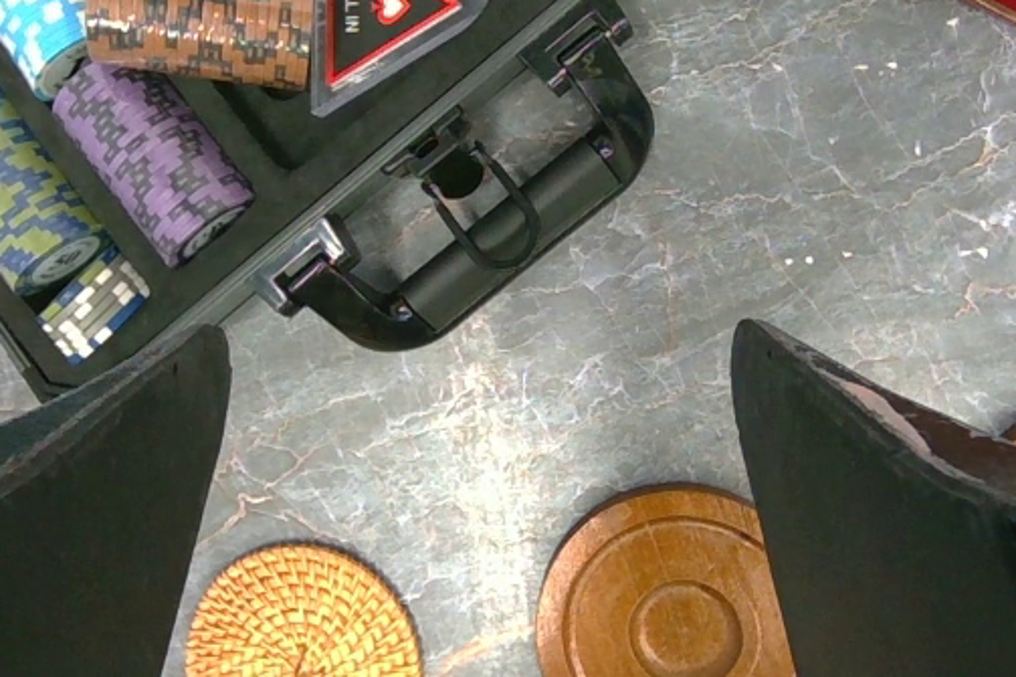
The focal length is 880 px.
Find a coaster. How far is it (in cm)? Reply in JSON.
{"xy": [303, 641], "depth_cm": 34.3}
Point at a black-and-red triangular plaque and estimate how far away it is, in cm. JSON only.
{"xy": [392, 9], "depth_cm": 29.5}
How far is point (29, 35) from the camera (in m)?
0.294
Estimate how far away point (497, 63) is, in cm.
28.7
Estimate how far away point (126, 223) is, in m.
0.303
